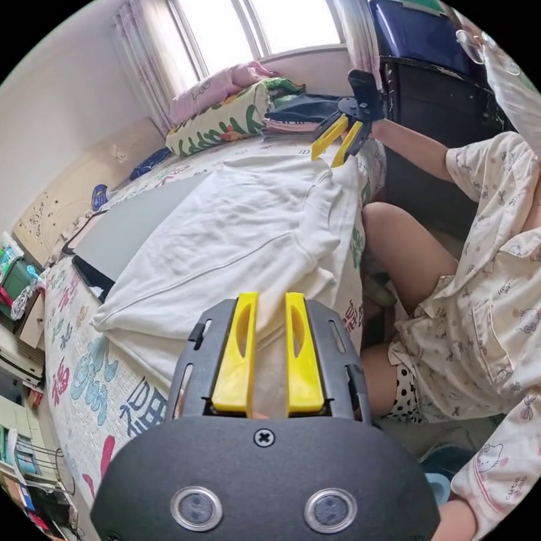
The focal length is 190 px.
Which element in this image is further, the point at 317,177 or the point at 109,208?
the point at 109,208

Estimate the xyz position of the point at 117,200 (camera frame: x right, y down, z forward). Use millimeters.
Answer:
(-1585, -771, 1530)

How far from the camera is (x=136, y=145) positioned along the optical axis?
7.049 feet

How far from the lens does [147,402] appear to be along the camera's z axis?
0.23 m

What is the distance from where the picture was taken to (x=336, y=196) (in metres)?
0.41

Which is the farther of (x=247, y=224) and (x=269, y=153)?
(x=269, y=153)

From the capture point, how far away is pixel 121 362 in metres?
0.29

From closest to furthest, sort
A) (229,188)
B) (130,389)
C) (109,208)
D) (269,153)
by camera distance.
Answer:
1. (130,389)
2. (229,188)
3. (269,153)
4. (109,208)

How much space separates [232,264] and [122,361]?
1.012ft

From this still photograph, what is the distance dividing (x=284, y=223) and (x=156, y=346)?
1.069 feet

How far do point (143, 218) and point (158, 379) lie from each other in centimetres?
66.2

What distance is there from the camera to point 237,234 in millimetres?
386

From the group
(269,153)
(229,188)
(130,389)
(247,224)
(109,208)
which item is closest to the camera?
(130,389)

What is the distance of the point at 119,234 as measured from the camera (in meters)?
0.68

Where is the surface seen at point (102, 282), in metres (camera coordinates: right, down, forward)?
(-0.521, 0.025, 0.451)

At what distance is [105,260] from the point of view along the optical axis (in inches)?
21.52

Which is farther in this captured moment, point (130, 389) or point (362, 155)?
point (362, 155)

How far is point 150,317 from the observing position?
0.30 metres

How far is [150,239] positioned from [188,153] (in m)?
1.62

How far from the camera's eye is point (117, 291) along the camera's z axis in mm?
371

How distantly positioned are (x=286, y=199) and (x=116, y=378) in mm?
544

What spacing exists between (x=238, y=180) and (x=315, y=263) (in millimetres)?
450

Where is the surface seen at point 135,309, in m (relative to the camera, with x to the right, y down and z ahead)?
(-0.276, 0.074, 0.324)
